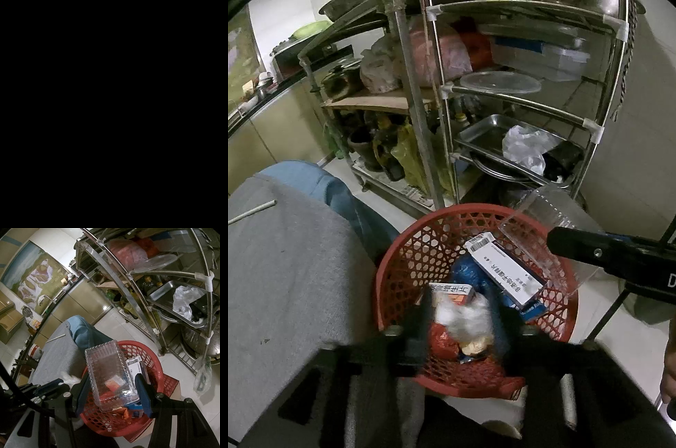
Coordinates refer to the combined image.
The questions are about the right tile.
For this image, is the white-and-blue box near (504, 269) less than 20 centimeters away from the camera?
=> no
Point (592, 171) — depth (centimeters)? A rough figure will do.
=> 68 centimeters
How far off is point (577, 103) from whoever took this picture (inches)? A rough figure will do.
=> 13 inches
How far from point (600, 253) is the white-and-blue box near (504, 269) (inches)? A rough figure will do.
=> 7 inches
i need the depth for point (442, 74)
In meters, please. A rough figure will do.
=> 0.36 meters
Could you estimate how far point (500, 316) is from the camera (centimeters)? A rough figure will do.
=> 9 centimeters
